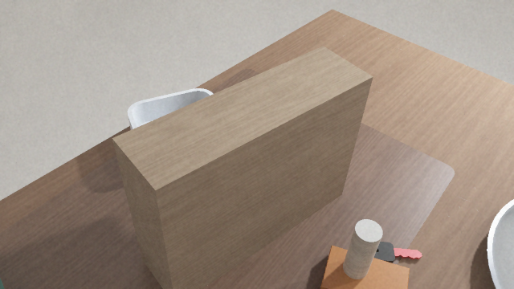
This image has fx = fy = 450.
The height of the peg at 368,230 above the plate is 5 cm.
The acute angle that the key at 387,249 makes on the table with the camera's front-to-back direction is 88 deg.
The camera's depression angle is 44 deg.
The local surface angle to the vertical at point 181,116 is 90 deg.
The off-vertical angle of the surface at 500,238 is 62 deg.
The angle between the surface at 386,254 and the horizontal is 0 deg.
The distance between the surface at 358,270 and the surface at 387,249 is 6 cm.
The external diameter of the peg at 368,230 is 2 cm.
